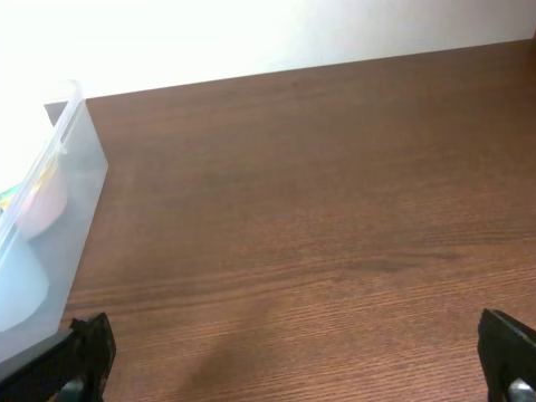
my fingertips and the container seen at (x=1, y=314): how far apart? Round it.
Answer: The straight-line distance between the gripper tips and the container seen at (x=1, y=314) is 20 cm.
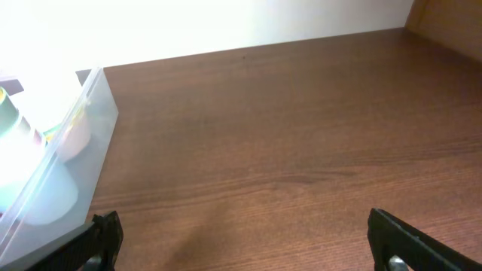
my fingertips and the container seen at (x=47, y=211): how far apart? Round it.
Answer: The straight-line distance between the gripper tips and the container seen at (x=47, y=211) is 21 cm.
